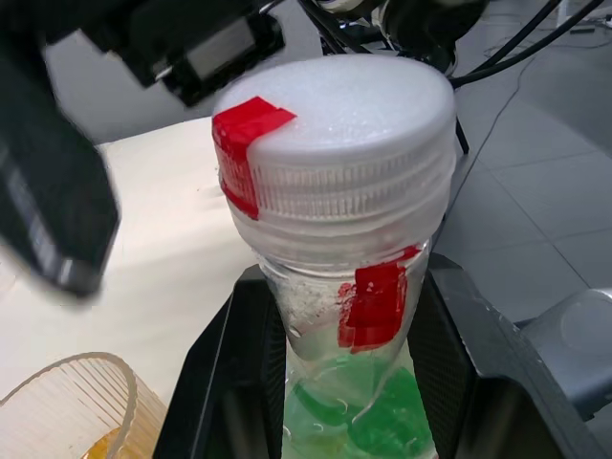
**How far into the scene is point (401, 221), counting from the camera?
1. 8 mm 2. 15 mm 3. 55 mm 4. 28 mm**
3

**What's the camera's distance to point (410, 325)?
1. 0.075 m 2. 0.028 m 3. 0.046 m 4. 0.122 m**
1

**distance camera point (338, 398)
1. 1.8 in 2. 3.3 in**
2

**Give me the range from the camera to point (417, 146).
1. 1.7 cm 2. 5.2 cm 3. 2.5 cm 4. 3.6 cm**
2

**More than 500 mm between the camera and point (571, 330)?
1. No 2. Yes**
1

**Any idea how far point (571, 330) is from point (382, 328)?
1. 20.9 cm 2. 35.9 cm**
2

